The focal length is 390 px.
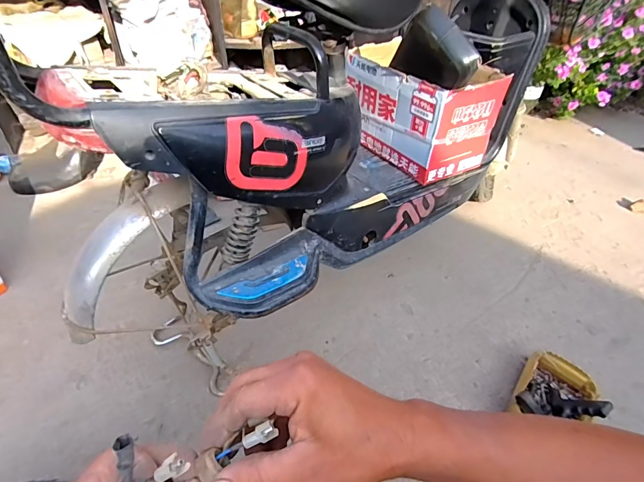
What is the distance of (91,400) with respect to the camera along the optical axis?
0.764 meters

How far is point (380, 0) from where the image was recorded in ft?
1.750

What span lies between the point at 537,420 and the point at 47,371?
902 millimetres

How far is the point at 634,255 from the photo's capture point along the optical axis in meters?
1.103

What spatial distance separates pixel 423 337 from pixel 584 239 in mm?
641

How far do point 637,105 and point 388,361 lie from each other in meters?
1.579

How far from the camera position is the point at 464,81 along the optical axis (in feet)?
2.224

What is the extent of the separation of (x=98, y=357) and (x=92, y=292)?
1.219 ft

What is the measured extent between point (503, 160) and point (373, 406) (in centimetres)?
102.8

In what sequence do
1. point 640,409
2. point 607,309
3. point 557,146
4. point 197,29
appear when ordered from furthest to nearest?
point 557,146, point 197,29, point 607,309, point 640,409

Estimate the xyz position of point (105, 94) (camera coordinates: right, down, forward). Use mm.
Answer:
(-236, -159, 420)

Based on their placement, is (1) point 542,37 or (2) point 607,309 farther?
(2) point 607,309

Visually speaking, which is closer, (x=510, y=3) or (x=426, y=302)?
(x=510, y=3)

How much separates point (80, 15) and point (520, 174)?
1.610 m

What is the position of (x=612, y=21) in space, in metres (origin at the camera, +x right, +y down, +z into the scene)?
(1.046, -0.790, 1.386)

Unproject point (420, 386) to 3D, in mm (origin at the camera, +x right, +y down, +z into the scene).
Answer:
(212, 314, 830)

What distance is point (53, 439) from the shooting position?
27.84 inches

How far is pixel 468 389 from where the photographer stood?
826 millimetres

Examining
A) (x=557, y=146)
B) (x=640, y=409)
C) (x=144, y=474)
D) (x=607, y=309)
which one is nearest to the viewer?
(x=144, y=474)

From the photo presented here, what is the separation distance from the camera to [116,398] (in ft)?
2.528

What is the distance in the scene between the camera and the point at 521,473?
0.248 m

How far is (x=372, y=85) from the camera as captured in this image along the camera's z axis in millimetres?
840
